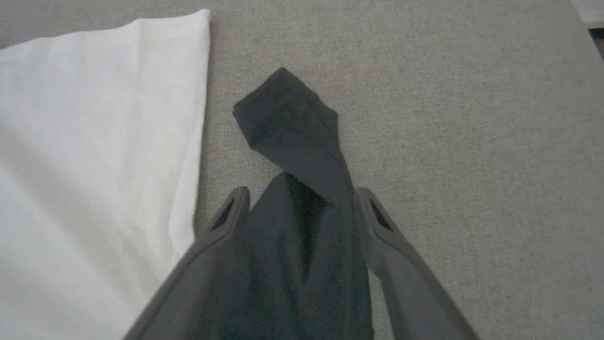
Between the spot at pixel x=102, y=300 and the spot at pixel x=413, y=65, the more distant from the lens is the spot at pixel x=413, y=65.
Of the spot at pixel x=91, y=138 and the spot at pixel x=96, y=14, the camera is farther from the spot at pixel x=96, y=14.
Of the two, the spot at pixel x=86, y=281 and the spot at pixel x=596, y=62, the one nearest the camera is the spot at pixel x=86, y=281.
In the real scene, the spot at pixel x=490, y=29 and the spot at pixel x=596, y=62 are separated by 95 mm, point to point.
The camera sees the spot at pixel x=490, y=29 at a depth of 216 mm.
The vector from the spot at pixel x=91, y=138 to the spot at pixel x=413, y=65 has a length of 252 mm.
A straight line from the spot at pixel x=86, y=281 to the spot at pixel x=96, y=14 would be 234 mm long.
